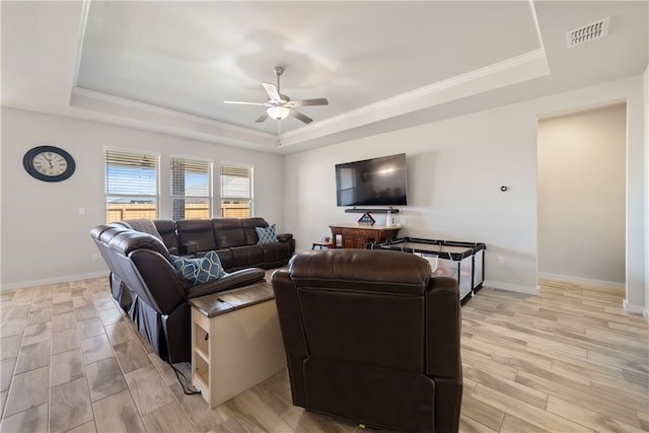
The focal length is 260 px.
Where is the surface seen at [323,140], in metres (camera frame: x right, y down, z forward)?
(-0.01, -1.63, 5.64)

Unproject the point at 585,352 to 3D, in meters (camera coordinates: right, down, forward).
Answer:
(2.13, 1.11, 2.15)

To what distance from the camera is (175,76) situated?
345cm

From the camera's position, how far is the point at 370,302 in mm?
1127

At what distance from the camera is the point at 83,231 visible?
4375 mm

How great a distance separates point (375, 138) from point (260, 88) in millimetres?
2441

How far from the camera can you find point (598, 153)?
153 inches

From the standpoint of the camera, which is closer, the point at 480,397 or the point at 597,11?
the point at 480,397

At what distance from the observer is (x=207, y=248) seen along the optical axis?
473 cm

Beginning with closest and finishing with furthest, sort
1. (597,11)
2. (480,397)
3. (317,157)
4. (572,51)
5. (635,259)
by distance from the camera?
1. (480,397)
2. (597,11)
3. (572,51)
4. (635,259)
5. (317,157)

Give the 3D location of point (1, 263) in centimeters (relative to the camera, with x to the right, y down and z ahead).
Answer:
(-457, 66, 373)

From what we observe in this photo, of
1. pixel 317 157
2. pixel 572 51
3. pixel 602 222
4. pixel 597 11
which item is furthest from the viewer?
pixel 317 157

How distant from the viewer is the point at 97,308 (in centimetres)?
308

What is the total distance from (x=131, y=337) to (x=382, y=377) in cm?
238

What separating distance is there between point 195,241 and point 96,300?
1.58m

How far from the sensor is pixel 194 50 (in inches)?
113

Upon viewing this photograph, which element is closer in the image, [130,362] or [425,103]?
[130,362]

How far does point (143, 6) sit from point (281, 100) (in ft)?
4.80

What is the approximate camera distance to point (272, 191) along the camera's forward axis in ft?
23.1

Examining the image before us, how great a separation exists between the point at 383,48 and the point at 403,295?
2817 mm

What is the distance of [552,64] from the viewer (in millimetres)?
2730

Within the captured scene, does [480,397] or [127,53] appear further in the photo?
[127,53]

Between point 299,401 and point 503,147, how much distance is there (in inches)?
162
